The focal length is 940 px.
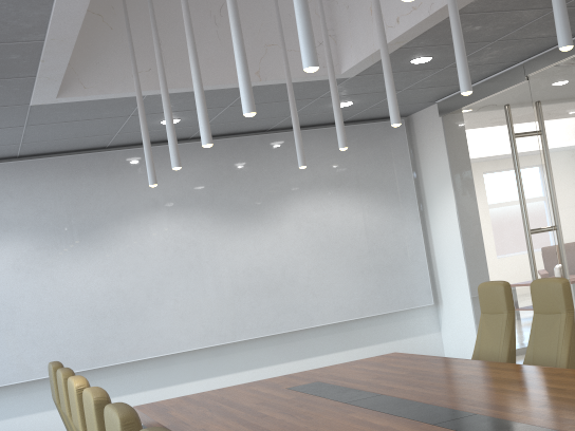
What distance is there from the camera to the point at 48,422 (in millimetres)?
10803

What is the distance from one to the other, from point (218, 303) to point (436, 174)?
3.24 metres

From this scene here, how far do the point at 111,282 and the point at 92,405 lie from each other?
709cm

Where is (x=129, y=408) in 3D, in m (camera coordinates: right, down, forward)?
(-0.56, 0.68, 3.32)

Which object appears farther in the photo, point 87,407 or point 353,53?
point 353,53

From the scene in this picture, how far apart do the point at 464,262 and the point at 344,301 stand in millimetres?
1592

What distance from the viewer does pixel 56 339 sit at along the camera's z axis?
10.7 meters

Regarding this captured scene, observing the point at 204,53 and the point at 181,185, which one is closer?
the point at 204,53

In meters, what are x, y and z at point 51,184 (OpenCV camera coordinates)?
(-2.69, -0.35, 10.87)

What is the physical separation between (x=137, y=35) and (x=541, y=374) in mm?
4645

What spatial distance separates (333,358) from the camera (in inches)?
469

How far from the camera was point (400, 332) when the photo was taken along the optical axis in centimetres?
1224

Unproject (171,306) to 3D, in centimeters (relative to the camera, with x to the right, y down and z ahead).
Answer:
(-137, 108, 1115)

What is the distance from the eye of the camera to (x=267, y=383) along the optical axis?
7.41 m

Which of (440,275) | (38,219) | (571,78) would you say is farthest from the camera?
(440,275)

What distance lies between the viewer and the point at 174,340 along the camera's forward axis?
36.5ft

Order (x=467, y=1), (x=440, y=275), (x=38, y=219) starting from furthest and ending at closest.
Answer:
(x=440, y=275), (x=38, y=219), (x=467, y=1)

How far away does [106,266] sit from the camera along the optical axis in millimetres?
10966

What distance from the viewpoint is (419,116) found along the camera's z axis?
12.2m

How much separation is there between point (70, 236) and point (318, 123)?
132 inches

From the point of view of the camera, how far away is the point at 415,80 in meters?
9.89

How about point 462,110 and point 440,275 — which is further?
point 440,275

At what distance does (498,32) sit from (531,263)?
277cm
